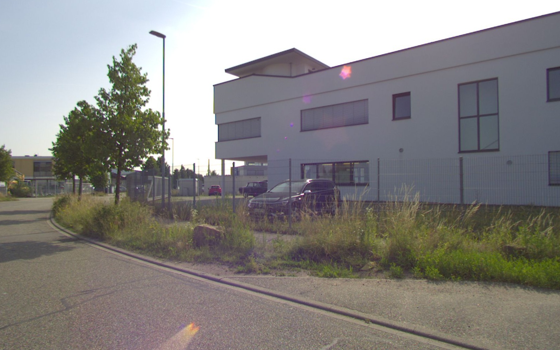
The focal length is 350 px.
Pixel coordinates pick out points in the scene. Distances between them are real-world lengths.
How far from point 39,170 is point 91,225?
81.2 m

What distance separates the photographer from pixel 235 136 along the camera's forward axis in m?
29.8

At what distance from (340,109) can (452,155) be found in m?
7.53

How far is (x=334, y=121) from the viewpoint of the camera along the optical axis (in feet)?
79.3

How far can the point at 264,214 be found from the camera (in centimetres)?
1088

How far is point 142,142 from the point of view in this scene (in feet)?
33.2

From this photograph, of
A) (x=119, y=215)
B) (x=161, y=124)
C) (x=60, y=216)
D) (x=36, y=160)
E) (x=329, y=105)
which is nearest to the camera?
(x=119, y=215)

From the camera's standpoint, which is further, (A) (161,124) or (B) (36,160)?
(B) (36,160)

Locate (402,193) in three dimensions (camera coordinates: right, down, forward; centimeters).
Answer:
(724, 107, 2123)

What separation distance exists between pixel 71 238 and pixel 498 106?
2149 centimetres

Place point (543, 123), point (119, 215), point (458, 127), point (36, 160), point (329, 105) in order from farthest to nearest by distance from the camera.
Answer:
1. point (36, 160)
2. point (329, 105)
3. point (458, 127)
4. point (543, 123)
5. point (119, 215)

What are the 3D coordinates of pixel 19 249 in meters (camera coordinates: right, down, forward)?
(-6.25, 1.74, 7.98)

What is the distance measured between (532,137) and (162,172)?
58.4ft

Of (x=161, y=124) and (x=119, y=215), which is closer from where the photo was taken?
(x=119, y=215)

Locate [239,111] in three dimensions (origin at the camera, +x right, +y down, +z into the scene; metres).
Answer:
(-3.47, -5.25, 29.31)

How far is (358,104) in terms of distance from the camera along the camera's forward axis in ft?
76.0

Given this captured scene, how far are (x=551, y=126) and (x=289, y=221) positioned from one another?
14.2 m

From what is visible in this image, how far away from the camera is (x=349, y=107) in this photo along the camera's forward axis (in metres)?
23.6

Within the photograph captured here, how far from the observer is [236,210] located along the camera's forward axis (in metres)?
11.9

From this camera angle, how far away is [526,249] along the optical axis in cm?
638

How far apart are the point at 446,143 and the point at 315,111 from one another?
8.89 meters

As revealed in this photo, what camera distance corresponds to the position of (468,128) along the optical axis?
20.9m

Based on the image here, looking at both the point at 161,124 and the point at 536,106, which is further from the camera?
the point at 536,106
